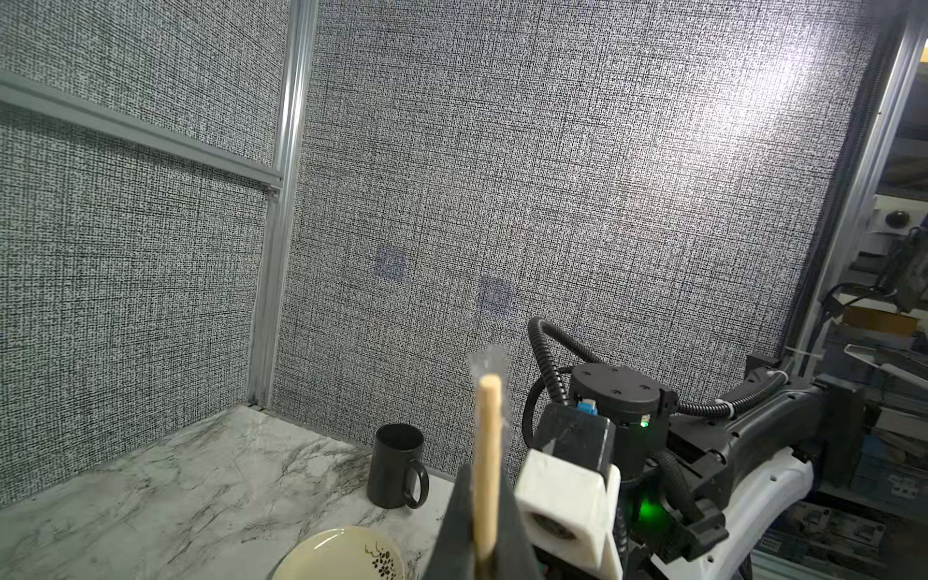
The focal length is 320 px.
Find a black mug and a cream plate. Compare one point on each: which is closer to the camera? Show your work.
Black mug: pixel (388, 442), depth ≈ 55.0 cm
Cream plate: pixel (353, 552), depth ≈ 41.4 cm
Depths: 41.4 < 55.0
Closer: cream plate
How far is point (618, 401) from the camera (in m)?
0.19
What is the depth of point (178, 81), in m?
0.50
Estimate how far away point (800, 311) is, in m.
0.53
